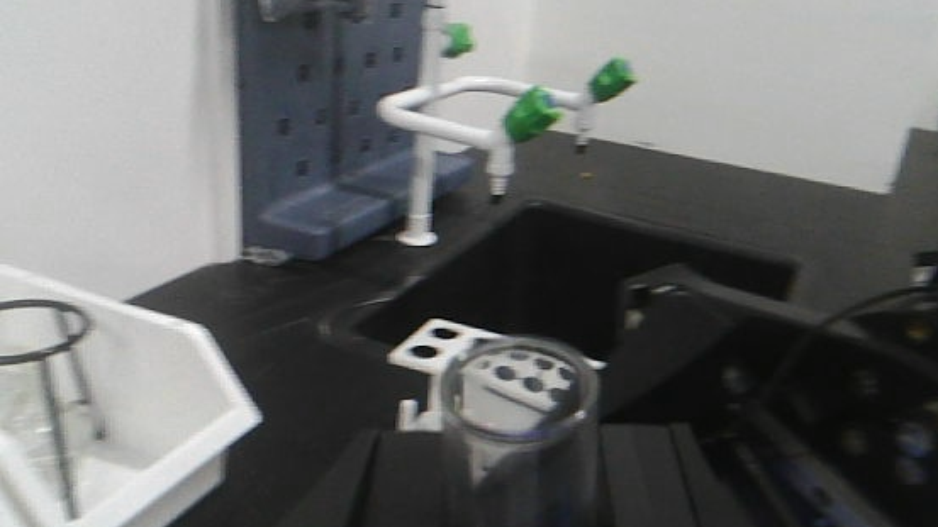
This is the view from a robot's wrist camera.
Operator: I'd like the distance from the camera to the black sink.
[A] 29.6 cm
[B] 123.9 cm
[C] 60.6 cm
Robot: [B] 123.9 cm
